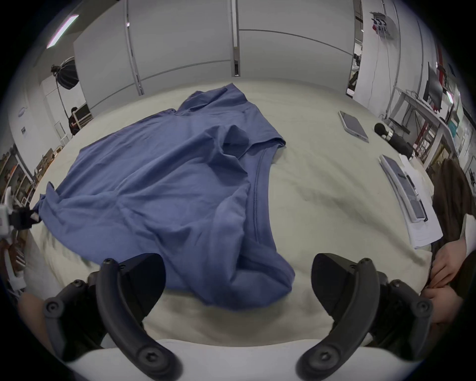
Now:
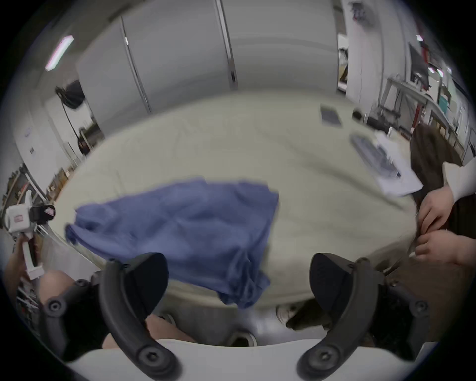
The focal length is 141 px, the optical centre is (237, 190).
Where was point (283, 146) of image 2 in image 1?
[302, 166]
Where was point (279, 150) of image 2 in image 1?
[296, 173]
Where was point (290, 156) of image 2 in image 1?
[315, 188]
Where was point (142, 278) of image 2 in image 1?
on the gripper
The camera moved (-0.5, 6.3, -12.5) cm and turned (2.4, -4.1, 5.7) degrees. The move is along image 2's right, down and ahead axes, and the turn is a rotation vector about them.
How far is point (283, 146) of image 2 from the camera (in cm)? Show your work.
Match in image 1: (302, 166)
Lens distortion: too large to triangulate
Depth by eye ≈ 29.2 cm
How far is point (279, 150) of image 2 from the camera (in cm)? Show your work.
Match in image 1: (296, 173)
Lens distortion: small
Corrected for the turn = (296, 173) rotated by (-2.4, 4.1, -5.7) degrees = (306, 172)
Shift in x = 306 - 279 = 27 px
Pixels from centre = 306 - 237 = 69 px
Depth = (focal length · move right - pixels from centre · move ahead) / shift = (141 · (-0.5) - 69 · (-12.5)) / 27 = (-70.5 - (-862.5)) / 27 = 792 / 27 = 29.3 cm
